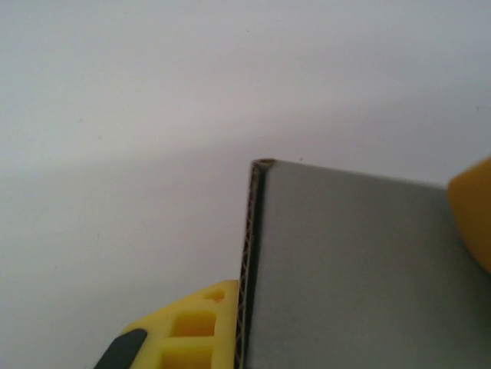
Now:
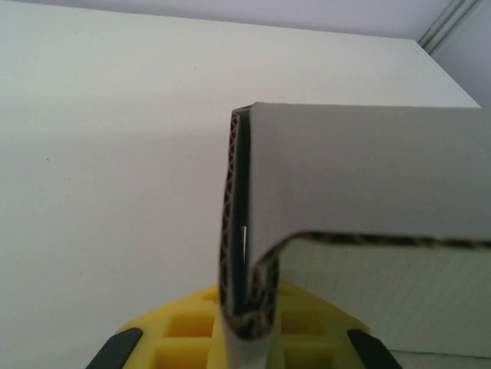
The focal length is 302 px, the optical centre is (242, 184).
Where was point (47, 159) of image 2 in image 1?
[82, 121]
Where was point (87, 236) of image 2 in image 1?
[112, 196]
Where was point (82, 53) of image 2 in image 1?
[131, 29]
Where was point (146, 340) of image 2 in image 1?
on the gripper
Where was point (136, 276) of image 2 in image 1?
[163, 243]
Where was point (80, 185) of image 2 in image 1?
[111, 144]
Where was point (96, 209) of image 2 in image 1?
[125, 168]
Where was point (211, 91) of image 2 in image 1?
[266, 51]
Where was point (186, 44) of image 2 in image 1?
[240, 13]
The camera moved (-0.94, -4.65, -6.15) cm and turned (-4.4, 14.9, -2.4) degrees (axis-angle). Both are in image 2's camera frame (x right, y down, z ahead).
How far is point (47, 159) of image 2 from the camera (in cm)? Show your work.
Match in image 1: (82, 121)
Lens distortion: small
Corrected for the turn = (82, 121) rotated by (4.4, -14.9, 2.4) degrees = (-39, 70)
Disparity in y = 70 - 159 = -89 px
Pixels from centre = 70 - 184 = -114 px
Depth = (focal length * move down - pixels from centre * move ahead) / disparity = (302 * (-4.65) - (-114) * (-6.15)) / (-89) = (-1404.3 - 701.1) / (-89) = -2105.4 / (-89) = 23.7 cm
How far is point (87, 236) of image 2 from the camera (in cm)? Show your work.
Match in image 1: (112, 196)
Lens distortion: small
Corrected for the turn = (112, 196) rotated by (4.4, -14.9, 2.4) degrees = (4, 165)
Disparity in x = 4 - 87 = -83 px
Pixels from centre = 4 - 242 = -238 px
Depth = (focal length * move right - pixels from centre * move ahead) / disparity = (302 * (-0.94) - (-238) * (-6.15)) / (-83) = (-283.88 - 1463.7) / (-83) = -1747.58 / (-83) = 21.1 cm
